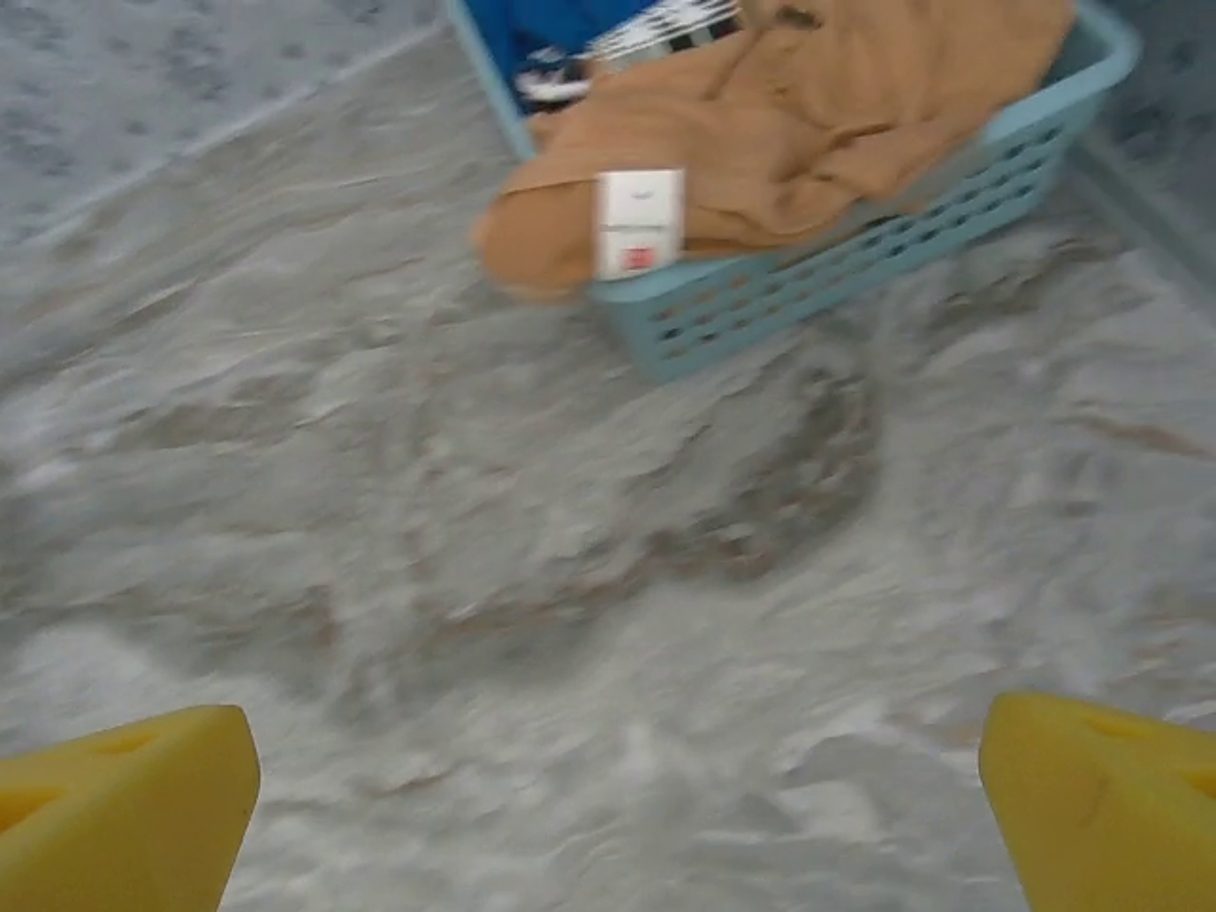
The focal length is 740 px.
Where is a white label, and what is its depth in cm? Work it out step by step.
Position in the image: (639, 223)
Endpoints: (639, 170), (639, 274)
Apparent size = 274 - 170 = 104 px
Physical size: about 3.3 cm
Distance from the camera = focal length * physical size / apparent size = 740 * 3.3 / 104 = 23.5 cm
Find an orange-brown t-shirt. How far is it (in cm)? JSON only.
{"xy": [798, 133], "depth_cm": 25.5}
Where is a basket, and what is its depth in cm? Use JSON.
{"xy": [855, 257], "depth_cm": 30.2}
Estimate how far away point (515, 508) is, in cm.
32.6
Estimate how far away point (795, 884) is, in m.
0.24
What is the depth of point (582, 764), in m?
0.28
